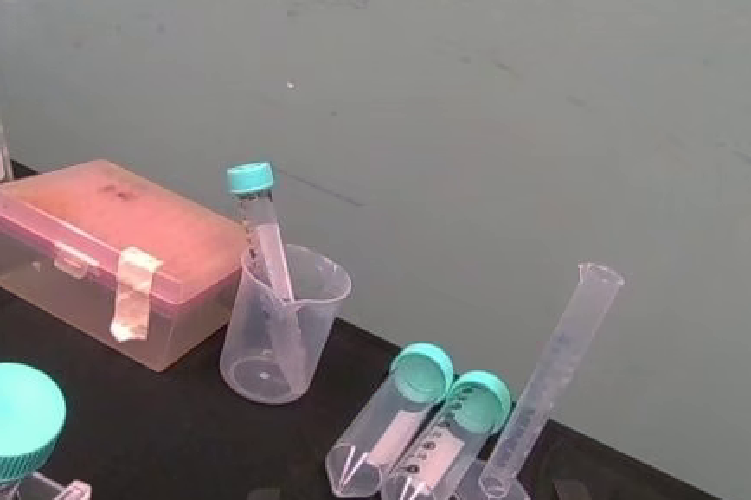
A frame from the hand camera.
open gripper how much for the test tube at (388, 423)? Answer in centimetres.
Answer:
Something like 2.9 centimetres.
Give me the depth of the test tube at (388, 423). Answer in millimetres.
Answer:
The depth is 356 millimetres.
